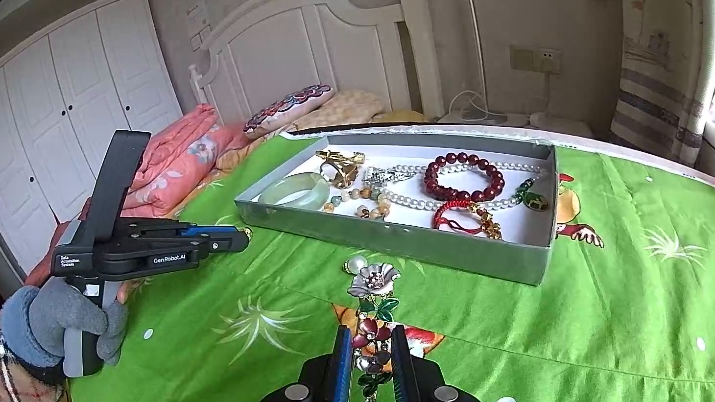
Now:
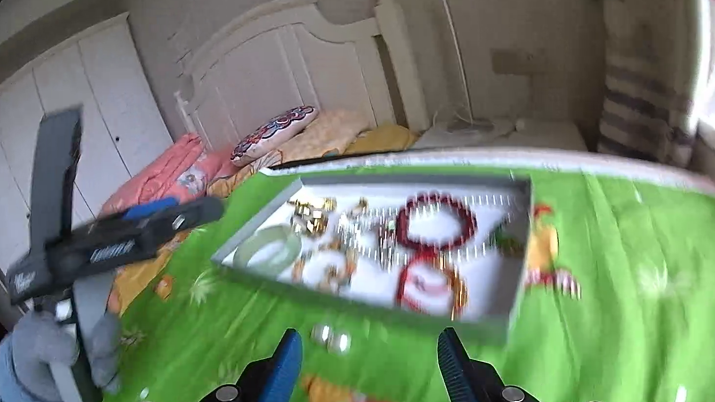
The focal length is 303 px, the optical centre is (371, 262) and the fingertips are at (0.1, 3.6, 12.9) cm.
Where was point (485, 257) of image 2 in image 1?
[513, 208]
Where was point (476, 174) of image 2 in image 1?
[501, 142]
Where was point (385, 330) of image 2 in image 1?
[421, 262]
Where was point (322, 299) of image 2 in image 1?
[356, 232]
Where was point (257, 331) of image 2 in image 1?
[283, 266]
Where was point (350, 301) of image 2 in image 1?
[387, 229]
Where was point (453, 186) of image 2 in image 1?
[478, 151]
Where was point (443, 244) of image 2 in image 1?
[473, 195]
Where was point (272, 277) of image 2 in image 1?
[302, 212]
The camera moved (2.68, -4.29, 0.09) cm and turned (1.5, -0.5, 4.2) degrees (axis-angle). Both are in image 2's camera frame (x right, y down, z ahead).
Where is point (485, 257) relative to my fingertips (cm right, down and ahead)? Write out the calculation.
Match in image 1: (513, 208)
Lens distortion: too large to triangulate
Estimated depth ≈ 22.8 cm
Right of the camera ≈ 9.0 cm
Down from the camera ≈ -0.4 cm
Offset = (right, down, depth) − fingertips = (9.0, -0.4, 22.8) − (0.1, 3.6, 12.9) = (8.9, -4.0, 9.9) cm
If I closed now, would that point be between the fingertips? no
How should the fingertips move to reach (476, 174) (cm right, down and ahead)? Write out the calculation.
Match in image 1: (501, 142)
Lens distortion: too large to triangulate
Estimated depth ≈ 27.4 cm
Right of the camera ≈ 10.3 cm
Down from the camera ≈ -8.5 cm
Offset = (right, down, depth) − fingertips = (10.3, -8.5, 27.4) − (0.1, 3.6, 12.9) = (10.2, -12.1, 14.5) cm
If I closed now, would that point be between the fingertips? no
